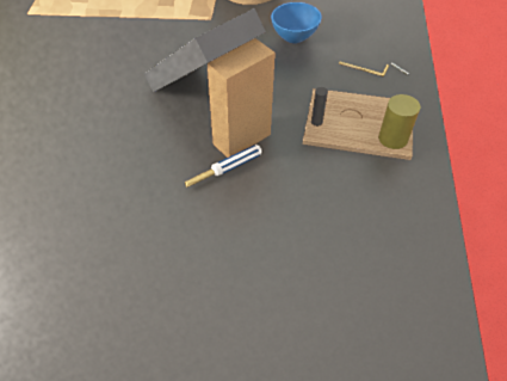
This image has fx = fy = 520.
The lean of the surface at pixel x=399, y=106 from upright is 89°.
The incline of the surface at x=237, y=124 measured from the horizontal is 90°.
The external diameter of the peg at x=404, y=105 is 43mm.
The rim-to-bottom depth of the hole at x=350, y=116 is 4mm.
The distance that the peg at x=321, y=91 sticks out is 63mm.
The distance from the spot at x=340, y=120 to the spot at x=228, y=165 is 195mm.
